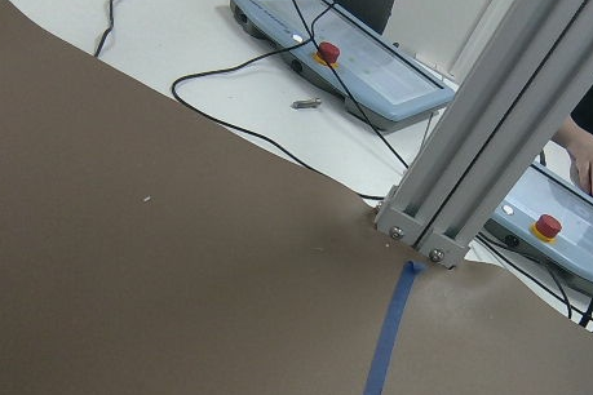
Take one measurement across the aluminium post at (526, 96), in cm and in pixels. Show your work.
Physical size ≈ 6.3 cm
Edges: (477, 59), (561, 123)
Apparent size = √((561 - 477)² + (123 - 59)²) = 106 px
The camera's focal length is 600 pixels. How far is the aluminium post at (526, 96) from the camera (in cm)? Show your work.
Depth = focal length × physical size / apparent size = 600 × 6.3 / 106 = 35.7 cm
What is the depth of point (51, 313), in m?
0.270
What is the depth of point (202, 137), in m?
0.416
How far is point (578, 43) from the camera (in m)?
0.332
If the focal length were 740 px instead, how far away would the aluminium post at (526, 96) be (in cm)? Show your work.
Depth = focal length × physical size / apparent size = 740 × 6.3 / 106 = 44.0 cm
